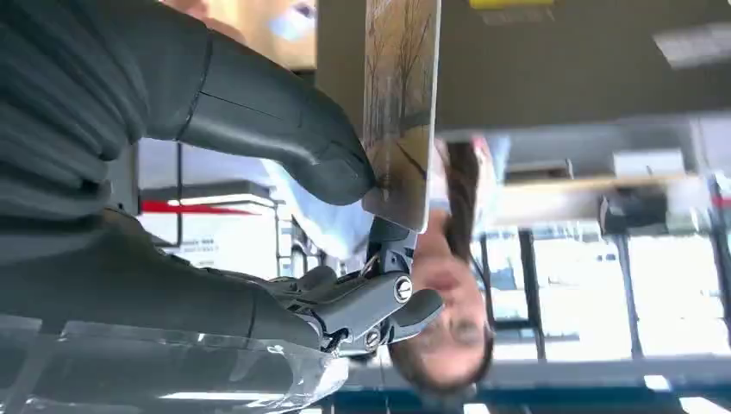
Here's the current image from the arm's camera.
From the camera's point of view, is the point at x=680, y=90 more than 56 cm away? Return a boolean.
false

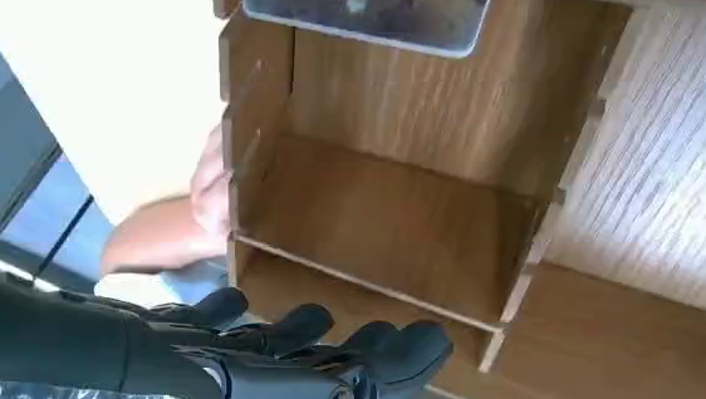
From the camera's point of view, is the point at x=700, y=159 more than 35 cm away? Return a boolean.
false

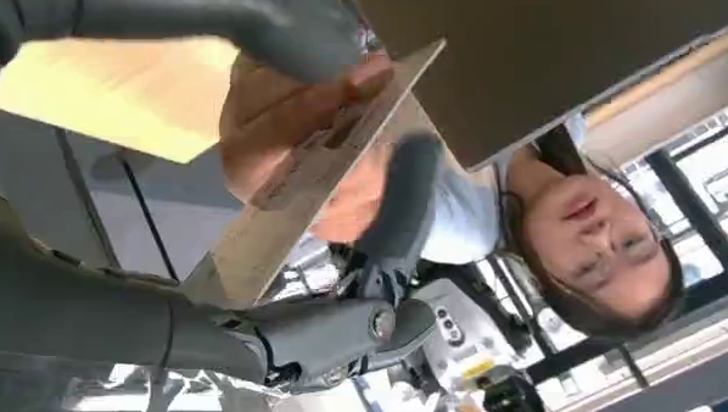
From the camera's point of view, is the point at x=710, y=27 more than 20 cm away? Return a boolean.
true

